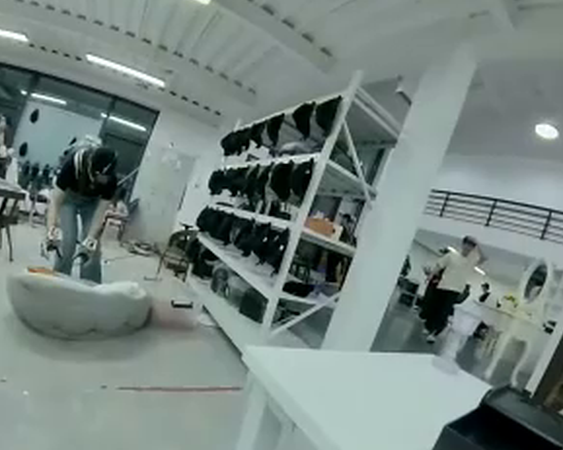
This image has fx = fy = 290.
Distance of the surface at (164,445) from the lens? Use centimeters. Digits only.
103.4
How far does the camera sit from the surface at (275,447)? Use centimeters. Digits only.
40.4
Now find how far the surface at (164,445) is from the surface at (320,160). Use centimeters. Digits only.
164.0
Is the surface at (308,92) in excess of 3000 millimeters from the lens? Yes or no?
Yes
